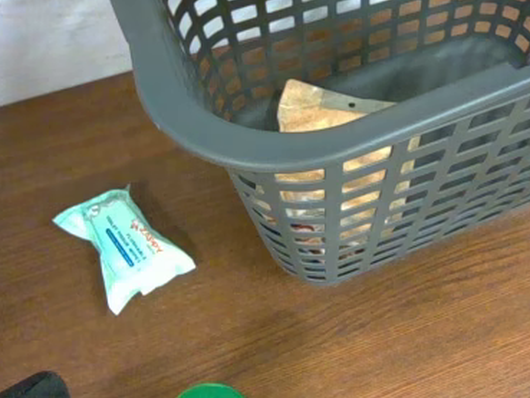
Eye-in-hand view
Hit the wipes packet at column 144, row 260 from its right side, as seen in the image: would it move toward the picture's middle?
No
Would a gripper entering from the left border of the photo reach the wipes packet at column 144, row 260 sooner than one entering from the right border?
Yes
